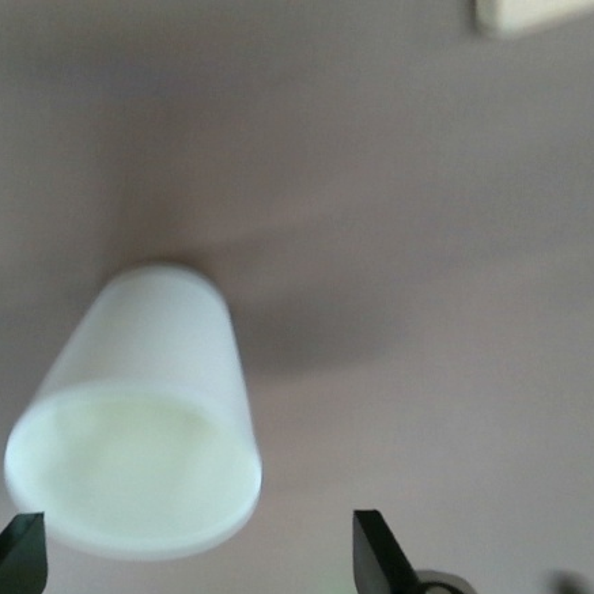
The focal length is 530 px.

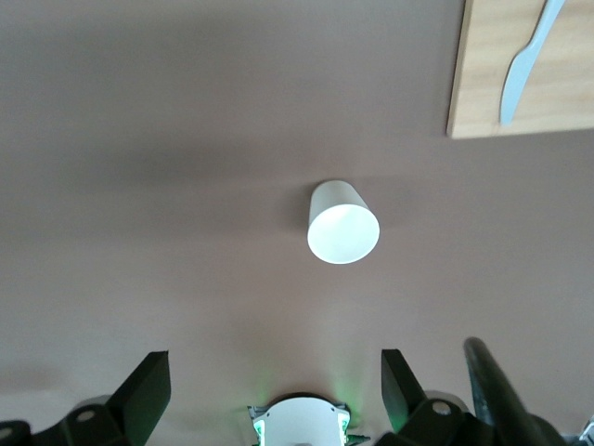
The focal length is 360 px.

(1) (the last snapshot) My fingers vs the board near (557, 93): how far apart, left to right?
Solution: 29.0 cm to the right or so.
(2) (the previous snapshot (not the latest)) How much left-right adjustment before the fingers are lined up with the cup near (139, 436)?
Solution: I'd say 1.8 cm to the left.
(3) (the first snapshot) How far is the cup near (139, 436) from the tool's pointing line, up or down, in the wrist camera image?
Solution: Should be 2.8 cm up.
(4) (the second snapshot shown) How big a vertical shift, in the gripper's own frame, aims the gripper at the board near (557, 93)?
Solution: You need 17.4 cm up.
